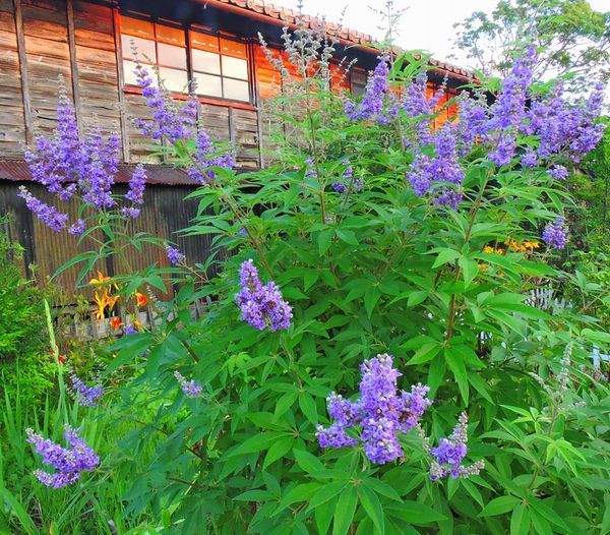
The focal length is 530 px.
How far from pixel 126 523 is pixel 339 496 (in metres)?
2.60

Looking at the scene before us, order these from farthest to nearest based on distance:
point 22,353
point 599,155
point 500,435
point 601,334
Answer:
1. point 599,155
2. point 22,353
3. point 601,334
4. point 500,435

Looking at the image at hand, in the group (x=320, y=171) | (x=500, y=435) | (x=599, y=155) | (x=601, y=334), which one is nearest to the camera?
(x=500, y=435)

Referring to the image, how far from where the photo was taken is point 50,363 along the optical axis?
533 centimetres

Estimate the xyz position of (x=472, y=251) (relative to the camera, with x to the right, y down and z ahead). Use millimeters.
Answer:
(632, -60, 1983)

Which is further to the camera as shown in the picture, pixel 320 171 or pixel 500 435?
pixel 320 171

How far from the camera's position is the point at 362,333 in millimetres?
1943

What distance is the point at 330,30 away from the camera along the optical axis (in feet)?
34.1

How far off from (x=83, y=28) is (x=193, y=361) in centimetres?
916

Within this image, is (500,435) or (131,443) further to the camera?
(131,443)

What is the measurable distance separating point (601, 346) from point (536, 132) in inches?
53.4

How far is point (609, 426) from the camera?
1852 mm

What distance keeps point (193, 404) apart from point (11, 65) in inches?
347

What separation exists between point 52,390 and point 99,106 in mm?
6102

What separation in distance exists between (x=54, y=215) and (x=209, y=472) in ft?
5.18

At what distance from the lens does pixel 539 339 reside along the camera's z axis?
242 cm

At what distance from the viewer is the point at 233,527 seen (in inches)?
87.0

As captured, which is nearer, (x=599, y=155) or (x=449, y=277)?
(x=449, y=277)

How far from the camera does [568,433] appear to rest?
194cm

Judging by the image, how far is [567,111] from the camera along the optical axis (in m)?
2.38

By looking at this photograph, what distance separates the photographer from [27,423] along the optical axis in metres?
4.46

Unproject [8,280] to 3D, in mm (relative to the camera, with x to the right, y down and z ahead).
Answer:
(-2946, 126, 5219)

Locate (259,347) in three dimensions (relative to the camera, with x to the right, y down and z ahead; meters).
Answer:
(-0.16, 0.28, 1.87)
